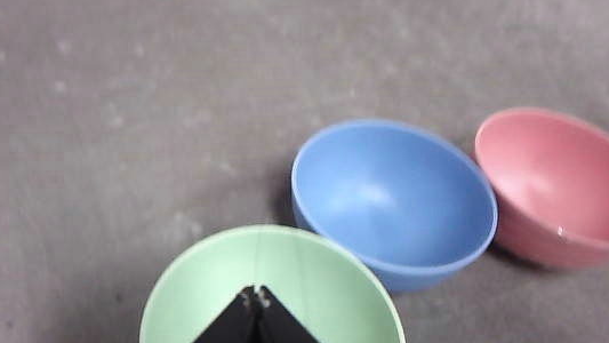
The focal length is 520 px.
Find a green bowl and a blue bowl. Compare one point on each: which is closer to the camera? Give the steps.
Green bowl: at (323, 286), depth ≈ 34.2 cm
Blue bowl: at (382, 186), depth ≈ 44.6 cm
Compare the depths: 34.2 < 44.6
Closer: green bowl
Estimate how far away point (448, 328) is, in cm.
38.8
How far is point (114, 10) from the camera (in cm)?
64.0
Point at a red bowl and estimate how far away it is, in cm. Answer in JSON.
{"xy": [545, 160], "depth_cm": 48.1}
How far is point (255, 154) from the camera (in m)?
0.49
